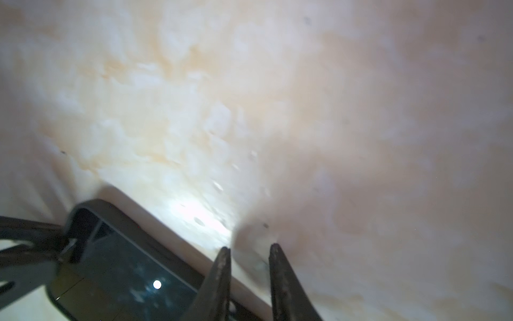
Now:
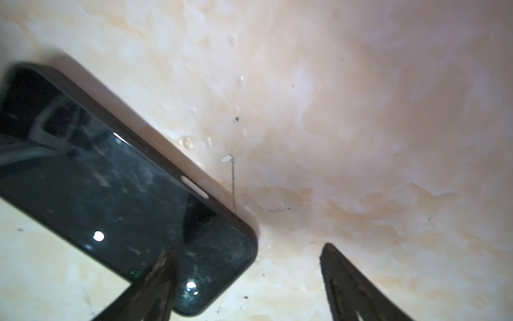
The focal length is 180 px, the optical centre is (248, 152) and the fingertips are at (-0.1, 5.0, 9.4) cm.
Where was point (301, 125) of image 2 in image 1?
[332, 226]
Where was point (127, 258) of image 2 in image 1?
out of view
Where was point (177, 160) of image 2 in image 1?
[208, 272]
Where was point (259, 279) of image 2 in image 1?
out of view
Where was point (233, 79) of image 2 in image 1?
[257, 190]
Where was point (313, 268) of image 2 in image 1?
out of view
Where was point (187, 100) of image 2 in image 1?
[218, 213]
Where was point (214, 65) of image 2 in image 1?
[239, 180]
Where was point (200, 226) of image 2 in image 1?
out of view
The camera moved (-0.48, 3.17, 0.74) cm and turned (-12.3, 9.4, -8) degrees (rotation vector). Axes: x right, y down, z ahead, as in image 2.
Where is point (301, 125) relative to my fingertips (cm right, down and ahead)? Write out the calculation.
Match in image 1: (332, 226)
Lens distortion: small, but non-square pixels can throw off triangulation
Depth ≈ 9.4 cm
Right of the camera = (x − centre x) × depth / focal length = (301 − 248) × 9.4 / 180 = 2.8 cm
Down from the camera = (y − centre y) × depth / focal length = (125 − 152) × 9.4 / 180 = -1.4 cm
Offset = (right, down, depth) − fingertips = (2.8, -1.4, 9.4) − (-0.1, 5.0, 9.4) = (2.9, -6.4, 0.0) cm
Would the fingertips close on that exact spot? no
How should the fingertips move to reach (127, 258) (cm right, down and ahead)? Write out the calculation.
Match in image 1: out of view, so can't triangulate
Depth ≈ 10.9 cm
Right of the camera ≈ -7.3 cm
Down from the camera ≈ 6.1 cm
Offset = (right, down, depth) − fingertips = (-7.3, 6.1, 10.9) − (-0.1, 5.0, 9.4) = (-7.2, 1.1, 1.5) cm
Would the fingertips close on that exact spot? no
